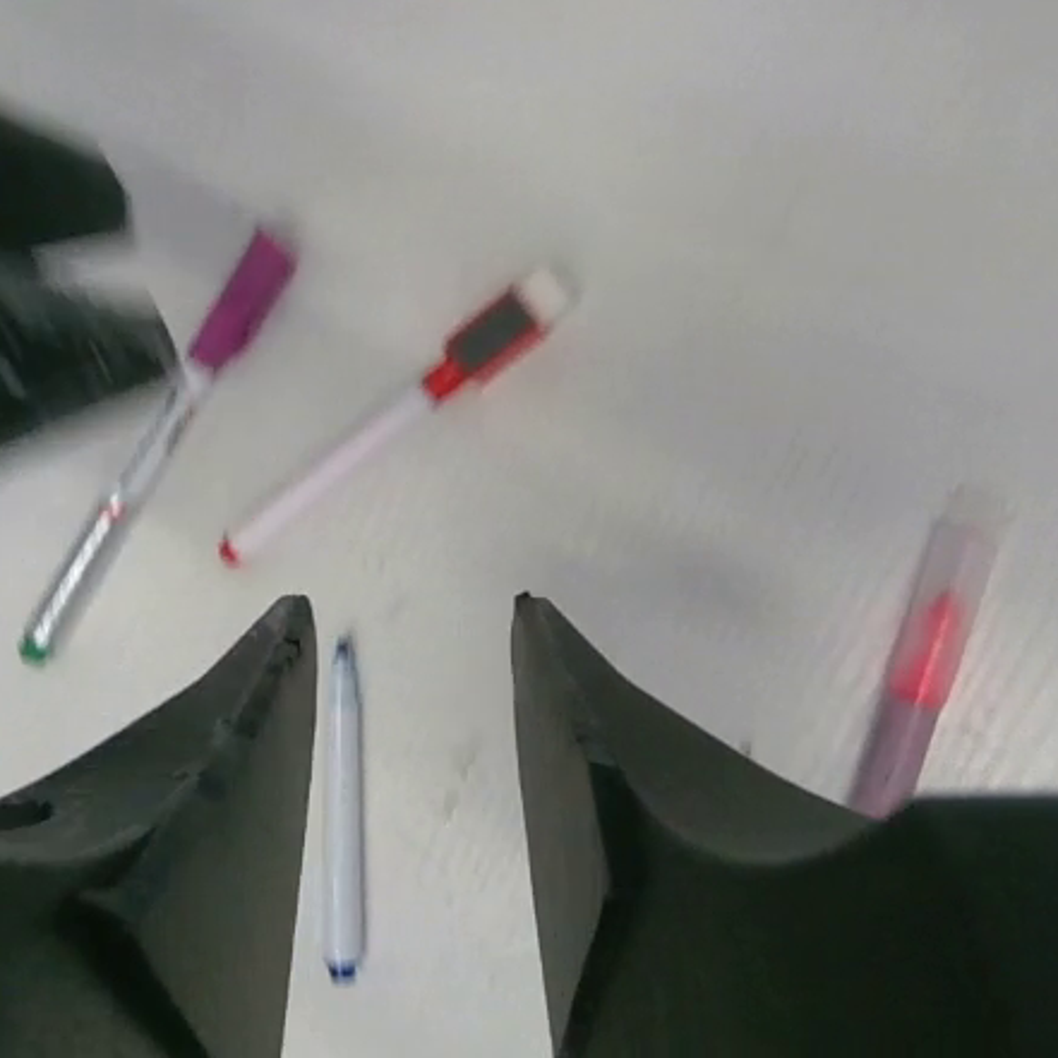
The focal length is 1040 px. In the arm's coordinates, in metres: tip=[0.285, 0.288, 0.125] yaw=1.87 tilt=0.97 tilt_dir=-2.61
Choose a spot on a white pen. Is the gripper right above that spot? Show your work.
White pen: at (344, 696)
Going straight down, the gripper lands at: (568, 586)
Offset right in the image ≈ -0.059 m
Offset up in the image ≈ -0.030 m
Image right, in the arm's axes = (cos(yaw), sin(yaw)) = (cos(1.87), sin(1.87)) = (-0.295, 0.956)
Image up, in the arm's axes = (-sin(yaw), cos(yaw)) = (-0.956, -0.295)
Move = offset right · image right + offset up · image up = -0.059 · (-0.295, 0.956) + (-0.030) · (-0.956, -0.295) = (0.046, -0.048) m
Target = tip + move = (0.285, 0.288) + (0.046, -0.048) = (0.331, 0.240) m
Distance to move = √(0.046² + (-0.048)²) = 0.066 m
Lined up (within 0.02 m)? 0.066 ≥ 0.02, so no
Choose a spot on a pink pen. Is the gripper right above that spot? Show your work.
Pink pen: at (265, 267)
Going straight down, the gripper lands at: (568, 586)
Offset right in the image ≈ -0.080 m
Offset up in the image ≈ 0.085 m
Image right, in the arm's axes = (cos(yaw), sin(yaw)) = (cos(1.87), sin(1.87)) = (-0.295, 0.956)
Image up, in the arm's axes = (-sin(yaw), cos(yaw)) = (-0.956, -0.295)
Move = offset right · image right + offset up · image up = -0.080 · (-0.295, 0.956) + 0.085 · (-0.956, -0.295) = (-0.058, -0.102) m
Target = tip + move = (0.285, 0.288) + (-0.058, -0.102) = (0.227, 0.186) m
Distance to move = √((-0.058)² + (-0.102)²) = 0.117 m
Lined up (within 0.02 m)? 0.117 ≥ 0.02, so no
